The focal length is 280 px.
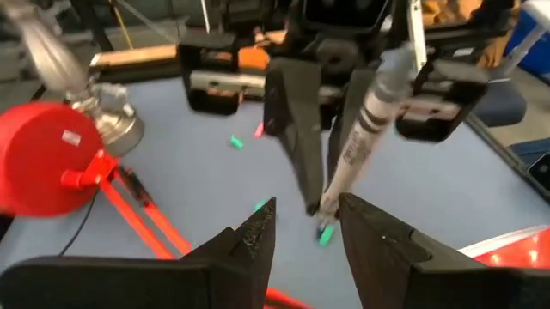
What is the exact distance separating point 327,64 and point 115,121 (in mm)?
427

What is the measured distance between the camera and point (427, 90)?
167 mm

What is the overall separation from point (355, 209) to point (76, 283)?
0.074 m

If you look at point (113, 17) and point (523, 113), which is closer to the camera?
point (523, 113)

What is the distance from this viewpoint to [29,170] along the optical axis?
1.024 ft

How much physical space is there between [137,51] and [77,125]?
1.425ft

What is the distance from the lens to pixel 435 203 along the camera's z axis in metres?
0.371

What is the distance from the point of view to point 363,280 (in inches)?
3.26

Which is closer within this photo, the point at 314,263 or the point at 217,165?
the point at 314,263

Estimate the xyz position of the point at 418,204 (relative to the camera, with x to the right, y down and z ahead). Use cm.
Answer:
(18.8, 6.4, 37.1)

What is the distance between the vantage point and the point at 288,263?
32.5cm

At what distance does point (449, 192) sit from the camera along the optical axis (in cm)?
38.2

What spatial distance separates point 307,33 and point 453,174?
0.350 meters

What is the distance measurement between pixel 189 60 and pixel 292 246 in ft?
0.830

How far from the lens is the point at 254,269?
0.201 ft

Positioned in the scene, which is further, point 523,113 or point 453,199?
point 523,113

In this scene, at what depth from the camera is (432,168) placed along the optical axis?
41.2 centimetres

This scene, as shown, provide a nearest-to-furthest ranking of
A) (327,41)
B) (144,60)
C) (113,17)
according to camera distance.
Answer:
(327,41) < (144,60) < (113,17)

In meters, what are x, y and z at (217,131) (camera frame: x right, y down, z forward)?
(-0.106, -0.045, 0.492)

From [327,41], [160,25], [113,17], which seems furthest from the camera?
[160,25]

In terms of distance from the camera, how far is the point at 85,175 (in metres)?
0.356

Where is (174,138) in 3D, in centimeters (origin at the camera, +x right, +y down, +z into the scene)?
(-18.0, -3.3, 48.6)

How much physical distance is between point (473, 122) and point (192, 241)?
48.8 centimetres
